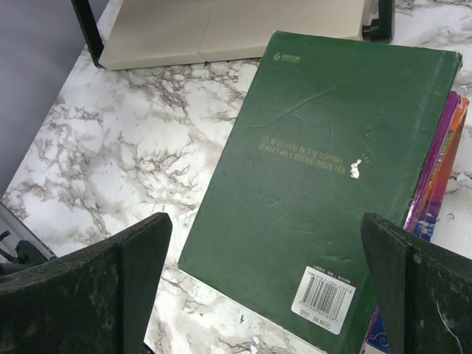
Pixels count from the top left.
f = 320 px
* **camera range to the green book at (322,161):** 231 millimeters
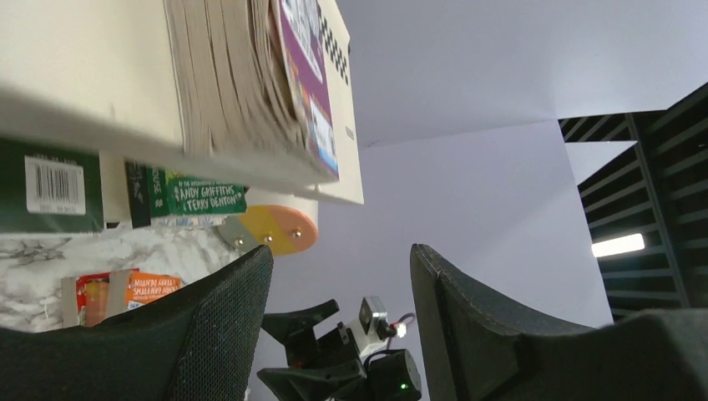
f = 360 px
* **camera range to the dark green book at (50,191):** 213 millimeters
